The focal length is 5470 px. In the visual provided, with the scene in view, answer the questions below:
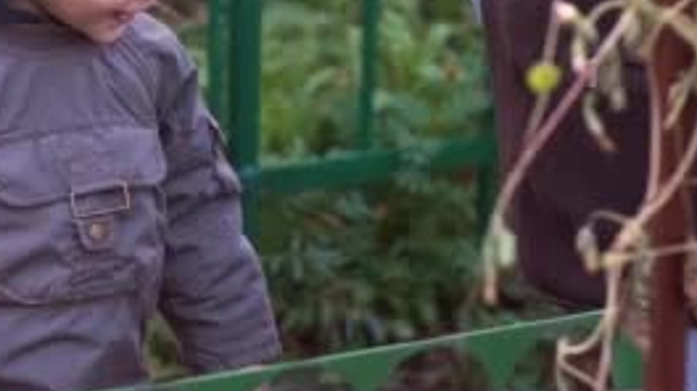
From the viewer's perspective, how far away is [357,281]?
8.37m

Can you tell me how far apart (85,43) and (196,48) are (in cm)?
304

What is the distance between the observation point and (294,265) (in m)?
8.20

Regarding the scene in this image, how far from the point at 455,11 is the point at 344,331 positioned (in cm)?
110

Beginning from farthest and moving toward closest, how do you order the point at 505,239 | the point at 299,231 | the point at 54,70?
the point at 299,231, the point at 54,70, the point at 505,239

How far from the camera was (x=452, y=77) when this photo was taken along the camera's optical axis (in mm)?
8587

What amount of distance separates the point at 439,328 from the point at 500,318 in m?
0.10

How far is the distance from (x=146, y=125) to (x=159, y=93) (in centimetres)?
9

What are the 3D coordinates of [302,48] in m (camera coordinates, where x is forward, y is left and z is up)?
(8.71, 0.07, 0.23)

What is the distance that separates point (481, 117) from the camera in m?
8.45

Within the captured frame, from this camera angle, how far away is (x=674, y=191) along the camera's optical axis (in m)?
3.30

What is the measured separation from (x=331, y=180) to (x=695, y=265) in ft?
15.9

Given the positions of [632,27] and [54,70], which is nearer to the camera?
[632,27]

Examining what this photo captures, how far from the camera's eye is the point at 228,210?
5871 millimetres

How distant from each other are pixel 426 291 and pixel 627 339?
14.8 ft

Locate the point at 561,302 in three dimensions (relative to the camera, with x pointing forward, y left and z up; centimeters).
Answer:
(568, -22, -11)

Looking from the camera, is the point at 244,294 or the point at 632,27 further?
the point at 244,294

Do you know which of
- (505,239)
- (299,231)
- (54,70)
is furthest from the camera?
(299,231)

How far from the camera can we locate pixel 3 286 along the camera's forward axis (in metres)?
5.42

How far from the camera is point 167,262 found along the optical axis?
582 centimetres

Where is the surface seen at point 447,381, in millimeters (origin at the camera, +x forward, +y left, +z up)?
(8514, -154, -289)

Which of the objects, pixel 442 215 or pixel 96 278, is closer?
pixel 96 278

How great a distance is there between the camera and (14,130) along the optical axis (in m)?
5.41
